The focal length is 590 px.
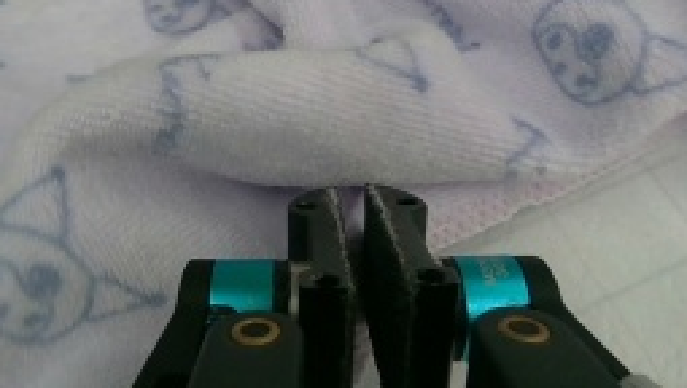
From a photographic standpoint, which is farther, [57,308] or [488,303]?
[57,308]

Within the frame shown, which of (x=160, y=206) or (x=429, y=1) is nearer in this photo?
(x=160, y=206)

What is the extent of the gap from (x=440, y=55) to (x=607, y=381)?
0.076m

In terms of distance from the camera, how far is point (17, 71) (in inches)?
6.28

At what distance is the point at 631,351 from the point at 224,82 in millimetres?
111

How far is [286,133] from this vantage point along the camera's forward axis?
10.9cm

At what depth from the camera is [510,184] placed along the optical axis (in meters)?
0.124

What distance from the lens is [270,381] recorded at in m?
0.061

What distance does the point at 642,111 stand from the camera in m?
0.144

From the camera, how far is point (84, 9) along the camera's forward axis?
0.172 meters

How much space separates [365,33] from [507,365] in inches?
3.94

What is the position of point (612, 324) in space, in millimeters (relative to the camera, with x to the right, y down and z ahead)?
(64, 31, 144)

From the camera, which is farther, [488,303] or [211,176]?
[211,176]

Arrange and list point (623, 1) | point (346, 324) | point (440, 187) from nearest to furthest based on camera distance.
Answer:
point (346, 324)
point (440, 187)
point (623, 1)

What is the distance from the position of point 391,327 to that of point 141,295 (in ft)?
0.168

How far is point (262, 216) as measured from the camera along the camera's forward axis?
127 mm

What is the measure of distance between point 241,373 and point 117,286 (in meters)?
0.056

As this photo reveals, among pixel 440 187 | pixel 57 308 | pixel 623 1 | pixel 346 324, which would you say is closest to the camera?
pixel 346 324

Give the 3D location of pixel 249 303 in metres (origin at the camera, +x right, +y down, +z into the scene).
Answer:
(-0.013, 0.016, 0.082)

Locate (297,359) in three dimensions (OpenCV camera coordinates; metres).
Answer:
(-0.005, 0.019, 0.065)

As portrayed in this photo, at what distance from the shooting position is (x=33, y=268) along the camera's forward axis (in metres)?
0.105

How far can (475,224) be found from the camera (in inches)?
4.86

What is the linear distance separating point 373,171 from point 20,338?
0.072 m
